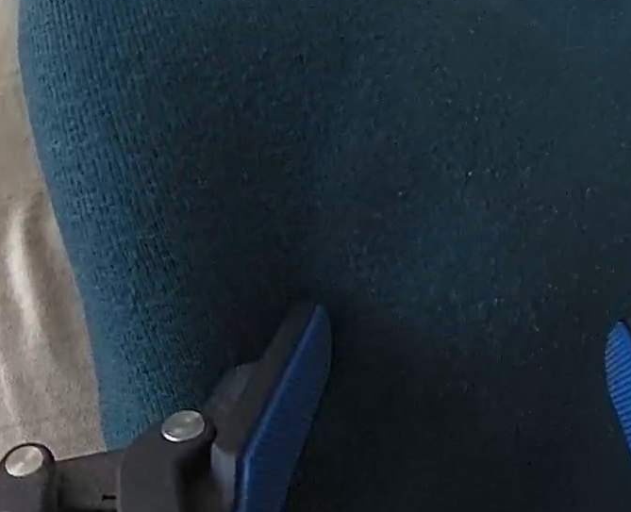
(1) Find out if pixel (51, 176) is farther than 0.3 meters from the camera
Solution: Nope.
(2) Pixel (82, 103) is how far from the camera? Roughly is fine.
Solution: The z-distance from the camera to pixel (82, 103) is 0.12 meters.
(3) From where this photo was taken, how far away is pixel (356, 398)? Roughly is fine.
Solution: The distance from the camera to pixel (356, 398) is 0.12 meters.
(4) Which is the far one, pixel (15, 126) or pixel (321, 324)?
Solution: Between pixel (15, 126) and pixel (321, 324), the greater distance from the camera belongs to pixel (15, 126).
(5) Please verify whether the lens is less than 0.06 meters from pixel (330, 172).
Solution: Nope.
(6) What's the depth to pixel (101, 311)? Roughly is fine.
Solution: From the viewpoint of this photo, pixel (101, 311) is 0.11 meters away.
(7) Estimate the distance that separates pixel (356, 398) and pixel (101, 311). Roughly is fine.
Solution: distance from pixel (356, 398) to pixel (101, 311) is roughly 0.06 meters
